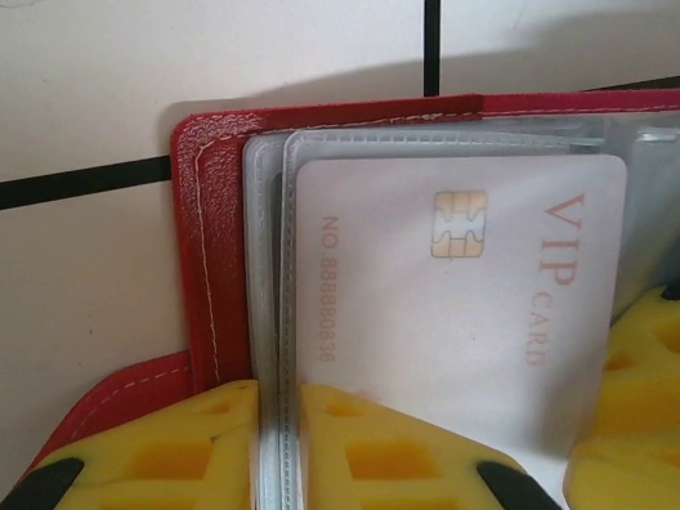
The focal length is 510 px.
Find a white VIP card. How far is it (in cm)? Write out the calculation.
Location: (456, 276)
Edges: (296, 322), (608, 328)
Span in the image = sqrt((608 - 296)**2 + (328 - 322)**2) = 312 px
Actual span ~ 5.7 cm
Depth = focal length * actual span / span in the image = 510 * 5.7 / 312 = 9.3 cm
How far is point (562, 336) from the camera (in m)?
0.09
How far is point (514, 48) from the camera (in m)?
0.10
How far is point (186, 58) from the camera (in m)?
0.08
